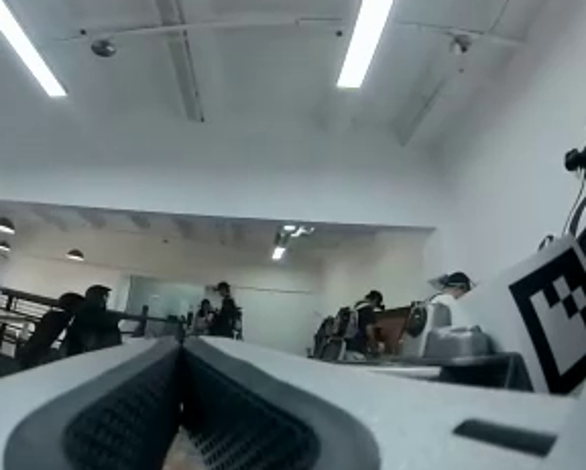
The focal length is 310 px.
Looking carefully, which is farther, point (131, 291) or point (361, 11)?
point (131, 291)

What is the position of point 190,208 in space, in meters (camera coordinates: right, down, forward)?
(-1.083, -0.274, 3.149)

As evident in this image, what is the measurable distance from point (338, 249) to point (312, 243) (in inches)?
20.03

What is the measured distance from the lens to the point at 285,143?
11.425 ft

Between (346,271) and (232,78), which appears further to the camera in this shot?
(346,271)

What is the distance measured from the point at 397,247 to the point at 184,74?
3.765 meters

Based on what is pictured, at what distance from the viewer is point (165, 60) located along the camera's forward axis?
261.2cm

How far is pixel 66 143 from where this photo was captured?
3.043m

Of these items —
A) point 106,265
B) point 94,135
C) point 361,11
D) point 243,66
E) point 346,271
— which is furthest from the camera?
point 346,271

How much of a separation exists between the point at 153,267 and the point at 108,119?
2768 millimetres

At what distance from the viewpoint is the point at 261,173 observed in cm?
336.1

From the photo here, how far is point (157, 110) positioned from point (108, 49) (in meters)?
1.759

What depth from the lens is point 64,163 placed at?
9.775 ft

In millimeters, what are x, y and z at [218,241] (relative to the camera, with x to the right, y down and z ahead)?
(-1327, 128, 5514)

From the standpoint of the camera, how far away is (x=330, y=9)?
224.1 centimetres

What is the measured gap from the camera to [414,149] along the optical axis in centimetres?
368.6

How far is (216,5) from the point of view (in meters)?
2.056

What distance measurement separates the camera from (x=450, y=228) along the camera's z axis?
3.443 metres

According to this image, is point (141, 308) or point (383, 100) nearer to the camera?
point (383, 100)

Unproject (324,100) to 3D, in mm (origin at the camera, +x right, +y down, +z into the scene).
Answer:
(408, -1458, 3304)

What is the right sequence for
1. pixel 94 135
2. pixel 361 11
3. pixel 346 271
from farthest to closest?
pixel 346 271, pixel 94 135, pixel 361 11

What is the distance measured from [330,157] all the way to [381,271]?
2.299 metres

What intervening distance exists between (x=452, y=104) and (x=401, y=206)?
1.180m
